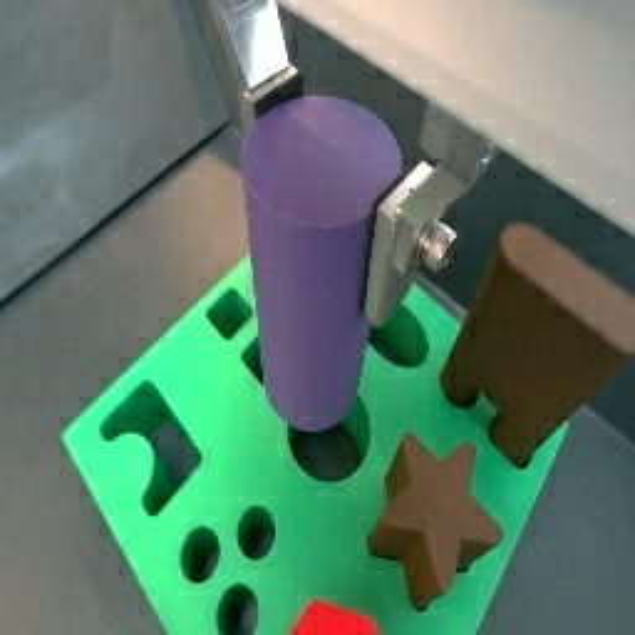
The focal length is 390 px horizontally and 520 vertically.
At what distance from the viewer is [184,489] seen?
22.7 cm

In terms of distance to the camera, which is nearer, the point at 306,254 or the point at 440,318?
the point at 306,254

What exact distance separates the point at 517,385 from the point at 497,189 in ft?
0.455

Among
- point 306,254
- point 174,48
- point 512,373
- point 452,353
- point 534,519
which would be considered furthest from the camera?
point 174,48

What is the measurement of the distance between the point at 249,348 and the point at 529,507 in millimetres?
191

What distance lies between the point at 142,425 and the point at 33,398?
10.4cm

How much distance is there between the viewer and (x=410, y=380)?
10.27 inches

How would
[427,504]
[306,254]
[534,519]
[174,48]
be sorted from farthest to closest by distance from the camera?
[174,48], [534,519], [427,504], [306,254]

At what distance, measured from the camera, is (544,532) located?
0.267 m

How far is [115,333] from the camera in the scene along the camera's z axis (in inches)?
13.04

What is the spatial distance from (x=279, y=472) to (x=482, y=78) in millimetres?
200

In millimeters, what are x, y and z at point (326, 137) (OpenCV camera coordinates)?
(5, -44, 125)

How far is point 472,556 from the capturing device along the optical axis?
7.38 inches

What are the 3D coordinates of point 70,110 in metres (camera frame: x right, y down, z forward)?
(-0.231, -0.150, 0.370)

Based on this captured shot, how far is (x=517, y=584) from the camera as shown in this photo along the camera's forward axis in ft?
0.829

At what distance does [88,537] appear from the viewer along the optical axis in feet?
0.858

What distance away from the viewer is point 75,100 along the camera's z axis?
1.221 ft

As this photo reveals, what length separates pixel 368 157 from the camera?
0.398ft

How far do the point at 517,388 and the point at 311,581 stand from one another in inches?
5.31

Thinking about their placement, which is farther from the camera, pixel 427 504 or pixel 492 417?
pixel 492 417

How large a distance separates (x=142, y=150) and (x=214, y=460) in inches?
11.21

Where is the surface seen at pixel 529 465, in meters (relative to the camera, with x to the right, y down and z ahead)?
(0.135, 0.068, 0.236)

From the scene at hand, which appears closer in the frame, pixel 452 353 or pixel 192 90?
pixel 452 353
